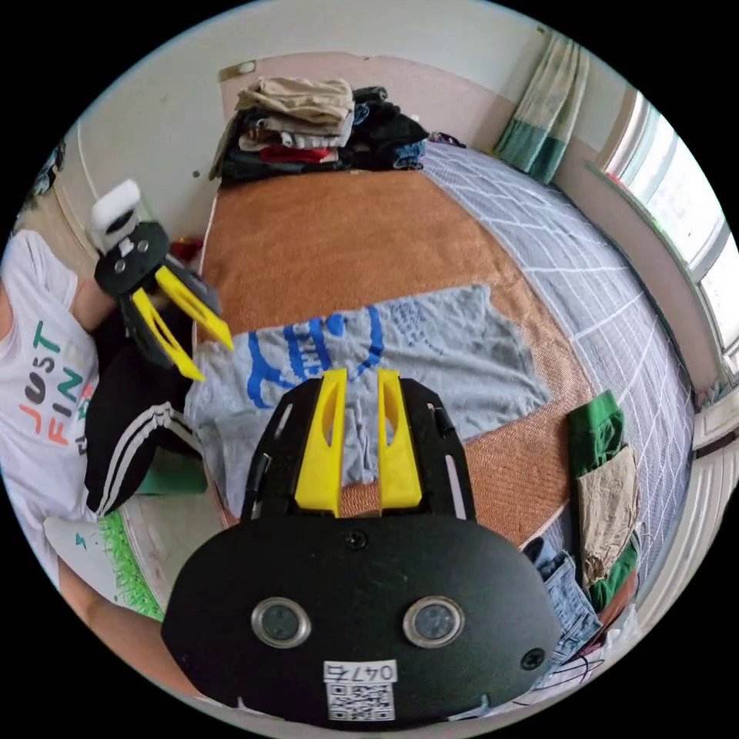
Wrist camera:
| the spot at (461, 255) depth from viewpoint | 42.4 cm |
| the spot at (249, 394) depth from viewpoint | 27.3 cm |
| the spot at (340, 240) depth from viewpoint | 39.8 cm |
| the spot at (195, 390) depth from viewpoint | 24.9 cm |
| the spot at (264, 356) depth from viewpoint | 29.1 cm |
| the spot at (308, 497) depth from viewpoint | 6.0 cm |
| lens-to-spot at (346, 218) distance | 42.9 cm |
